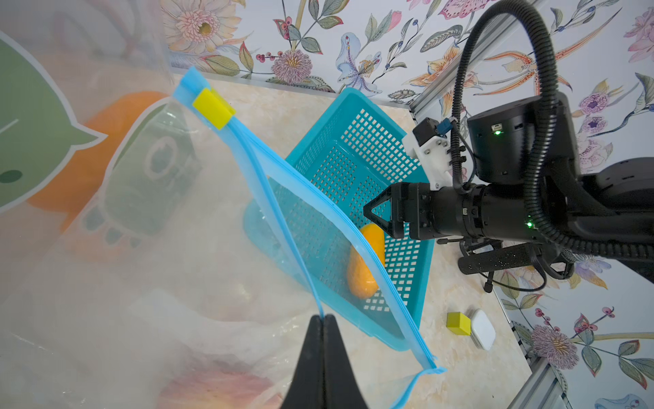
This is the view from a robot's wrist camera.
Input: i need the depth for pixel (467, 378)
(Unit: cm)
Output: 43.5 cm
Input: Compute the depth of pixel (445, 284) in camera coordinates. (Unit: cm)
Output: 50.8 cm
Input: Is the separation between pixel (569, 246) and the camera under 40 cm? Answer yes or no.
Output: yes
Input: Depth ordering question: pixel (411, 63) in front of pixel (487, 266) relative to the camera? Answer yes or no.
Output: no
Input: Distance of pixel (285, 62) from the lens? (Unit: cm)
Output: 49.0 cm
Input: What's the z-distance of pixel (452, 61) from the camera? (Unit: cm)
Output: 65.4 cm
